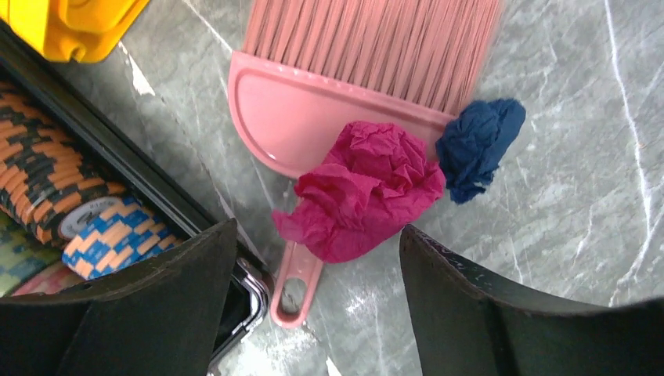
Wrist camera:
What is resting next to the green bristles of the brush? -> The bristles of the brush are pink rather than green, and a crumpled navy wad rests next to them.
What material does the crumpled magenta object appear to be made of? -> It appears to be made of thin paper, such as tissue or crepe paper.
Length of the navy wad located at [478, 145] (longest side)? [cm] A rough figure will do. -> ~5 centimetres
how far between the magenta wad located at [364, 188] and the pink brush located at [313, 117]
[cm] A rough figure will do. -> ~6 centimetres
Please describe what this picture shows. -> Two dark gripper fingers extend over a grey, marble-patterned surface that holds a pink brush, two crumpled wads, part of a yellow object, and a black container of patterned items.
